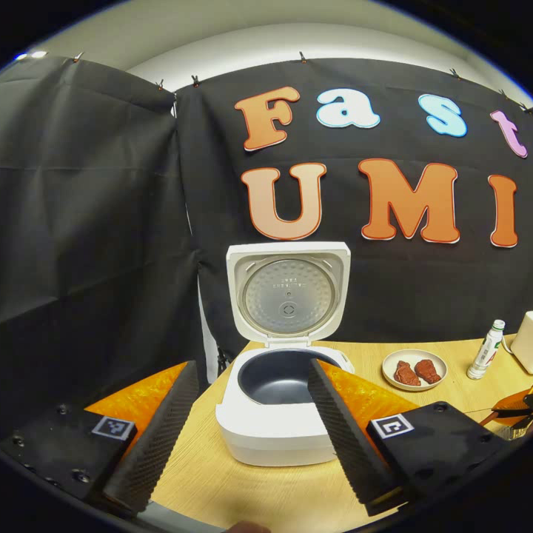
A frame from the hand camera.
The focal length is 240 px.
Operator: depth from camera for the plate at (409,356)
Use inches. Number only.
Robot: 21.1
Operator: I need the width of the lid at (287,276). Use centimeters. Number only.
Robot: 23.2
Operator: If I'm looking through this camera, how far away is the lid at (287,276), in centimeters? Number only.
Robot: 44.8
